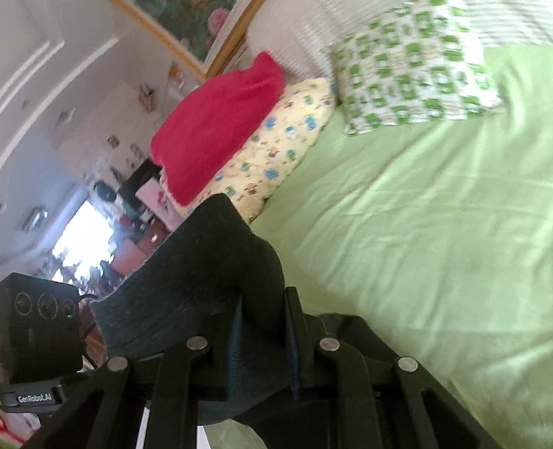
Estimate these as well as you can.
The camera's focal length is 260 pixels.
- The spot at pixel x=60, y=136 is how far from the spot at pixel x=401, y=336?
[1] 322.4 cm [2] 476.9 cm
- [1]
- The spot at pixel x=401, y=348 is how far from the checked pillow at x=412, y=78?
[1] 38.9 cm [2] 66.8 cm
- [1]
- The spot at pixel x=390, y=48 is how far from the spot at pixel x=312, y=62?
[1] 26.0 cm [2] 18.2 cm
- [1]
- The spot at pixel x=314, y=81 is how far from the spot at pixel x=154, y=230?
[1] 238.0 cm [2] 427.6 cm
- [1]
